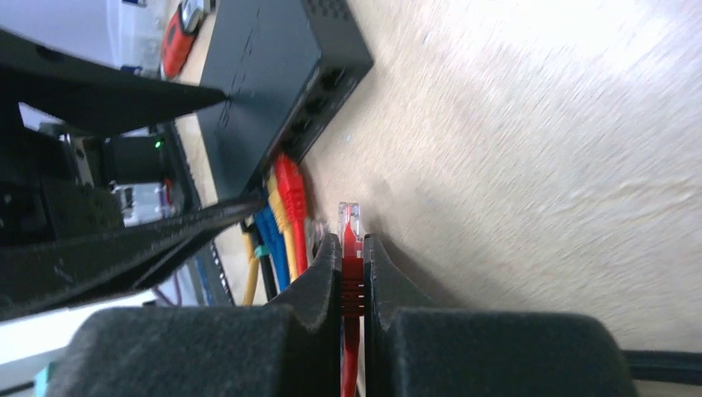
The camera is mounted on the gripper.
The point at x=144, y=93 has a depth from the camera of 0.18 m.
The distance between the lens and the point at x=468, y=305 is 0.12 m.
Between the point at x=664, y=161 and the point at x=382, y=183, the greater distance from the camera belongs to the point at x=382, y=183.
